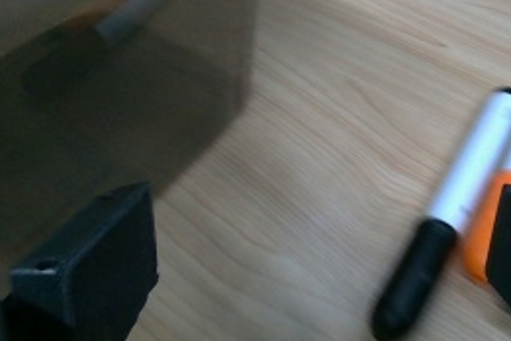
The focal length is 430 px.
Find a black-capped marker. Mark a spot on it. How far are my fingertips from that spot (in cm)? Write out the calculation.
Where the fingertips would meet: pixel (312, 212), depth ~ 11.2 cm
Black-capped marker: pixel (408, 291), depth ~ 13.8 cm
Forward = object depth - fingertip depth = 13.8 - 11.2 = 2.6 cm
Right of the fingertips ~ 3.3 cm
Down from the fingertips ~ 2.7 cm
Distance = sqrt(forward**2 + right**2 + down**2) = sqrt(2.6**2 + 3.3**2 + 2.7**2) = 5.0 cm
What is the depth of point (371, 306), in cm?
15.0
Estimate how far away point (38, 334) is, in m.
0.062
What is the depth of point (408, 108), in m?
0.204
